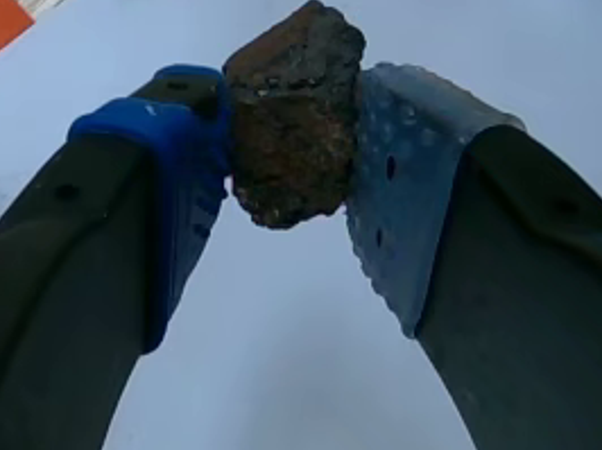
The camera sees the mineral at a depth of 5.3 inches.
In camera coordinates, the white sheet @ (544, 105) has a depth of 8.1 inches.
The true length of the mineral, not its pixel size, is 1.4 inches.
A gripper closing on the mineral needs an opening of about 0.8 inches.
